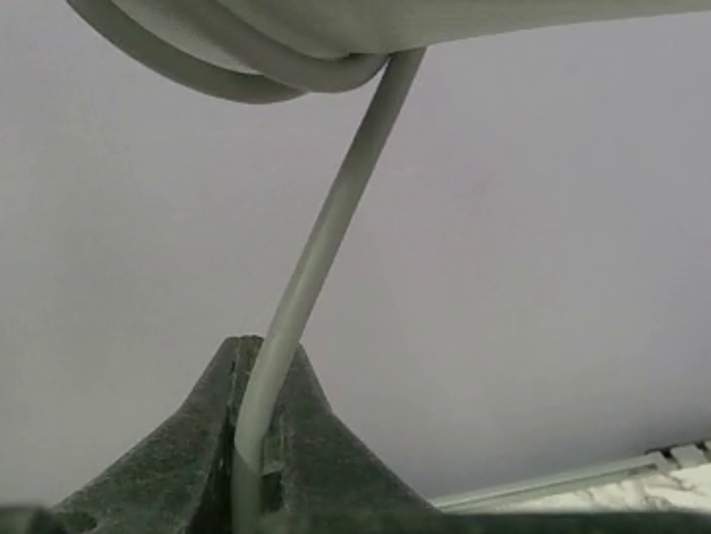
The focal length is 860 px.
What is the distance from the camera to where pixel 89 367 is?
0.611m

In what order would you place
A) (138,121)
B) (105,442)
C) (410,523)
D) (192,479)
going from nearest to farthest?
(410,523) → (192,479) → (138,121) → (105,442)

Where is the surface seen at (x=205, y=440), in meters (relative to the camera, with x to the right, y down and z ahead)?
(-0.017, 0.019, 0.096)

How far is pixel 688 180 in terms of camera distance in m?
0.642

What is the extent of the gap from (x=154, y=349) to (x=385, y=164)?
0.213 metres

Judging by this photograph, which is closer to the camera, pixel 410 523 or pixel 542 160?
pixel 410 523

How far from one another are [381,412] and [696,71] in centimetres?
33.8

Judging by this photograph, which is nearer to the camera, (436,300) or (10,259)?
(10,259)

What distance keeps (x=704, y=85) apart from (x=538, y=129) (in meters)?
0.122

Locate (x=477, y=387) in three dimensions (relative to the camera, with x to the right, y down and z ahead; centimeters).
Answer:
(9.4, 9.4, 68.1)

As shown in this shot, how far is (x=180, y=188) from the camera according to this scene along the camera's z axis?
0.569m

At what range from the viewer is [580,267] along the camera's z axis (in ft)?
2.145

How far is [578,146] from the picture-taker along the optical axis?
2.013 feet

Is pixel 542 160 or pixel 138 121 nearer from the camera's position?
pixel 138 121

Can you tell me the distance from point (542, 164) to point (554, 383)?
0.606 ft

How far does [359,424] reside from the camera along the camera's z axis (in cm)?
67.4

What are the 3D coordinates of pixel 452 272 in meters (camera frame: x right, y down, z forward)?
(0.070, 0.004, 0.635)

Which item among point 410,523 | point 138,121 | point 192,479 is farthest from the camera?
point 138,121

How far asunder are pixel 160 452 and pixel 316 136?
0.492 metres

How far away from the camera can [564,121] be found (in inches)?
23.75

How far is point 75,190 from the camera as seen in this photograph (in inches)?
21.89

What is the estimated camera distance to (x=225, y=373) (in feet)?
0.408

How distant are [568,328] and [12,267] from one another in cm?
41.4
